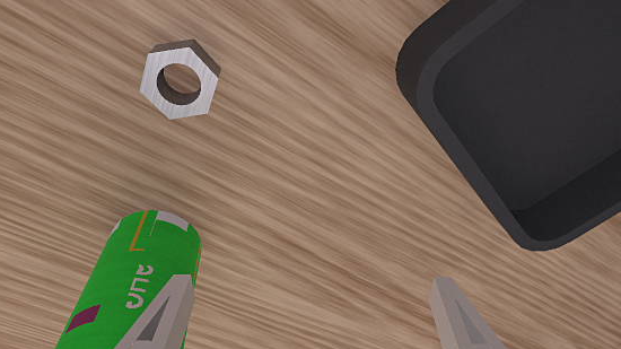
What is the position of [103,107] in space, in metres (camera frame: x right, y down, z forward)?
(-0.106, -0.034, 0.218)

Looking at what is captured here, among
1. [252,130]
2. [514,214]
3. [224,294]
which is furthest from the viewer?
[224,294]

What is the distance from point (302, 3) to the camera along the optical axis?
0.665 ft

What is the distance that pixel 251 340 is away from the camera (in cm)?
31.6

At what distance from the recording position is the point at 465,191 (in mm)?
268

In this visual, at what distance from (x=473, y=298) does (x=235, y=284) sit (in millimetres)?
177

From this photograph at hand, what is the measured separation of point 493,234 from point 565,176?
57 mm

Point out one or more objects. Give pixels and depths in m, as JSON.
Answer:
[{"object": "nut", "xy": [173, 97], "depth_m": 0.209}, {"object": "tray", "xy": [551, 95], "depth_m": 0.237}, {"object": "can", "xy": [124, 289], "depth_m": 0.192}]

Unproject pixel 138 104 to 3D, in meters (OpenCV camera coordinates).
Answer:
(-0.088, -0.036, 0.219)

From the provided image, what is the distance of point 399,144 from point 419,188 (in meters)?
0.035

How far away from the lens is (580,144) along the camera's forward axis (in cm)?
25.5

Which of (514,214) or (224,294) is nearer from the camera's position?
(514,214)

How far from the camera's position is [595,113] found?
0.805 feet

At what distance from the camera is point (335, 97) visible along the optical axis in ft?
0.747

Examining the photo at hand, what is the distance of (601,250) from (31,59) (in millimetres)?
374

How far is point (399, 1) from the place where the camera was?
0.206 m

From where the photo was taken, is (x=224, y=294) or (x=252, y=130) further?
(x=224, y=294)

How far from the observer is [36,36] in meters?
0.198
